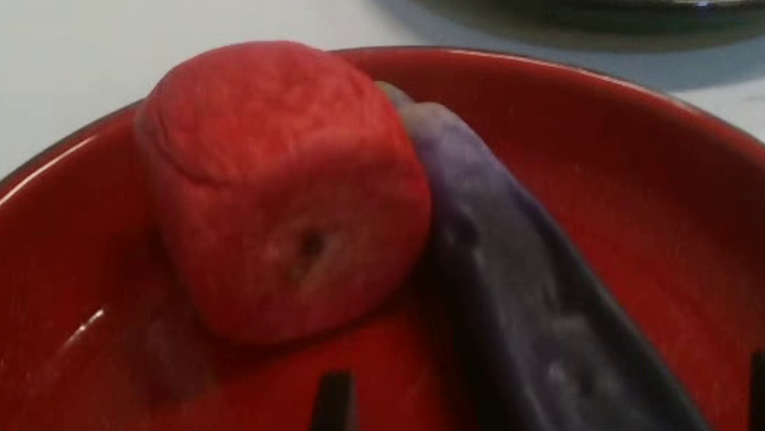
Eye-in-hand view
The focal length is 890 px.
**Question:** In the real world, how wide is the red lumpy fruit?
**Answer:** 0.064 m

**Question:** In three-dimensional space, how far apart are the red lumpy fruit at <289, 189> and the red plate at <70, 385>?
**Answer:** 0.078 m

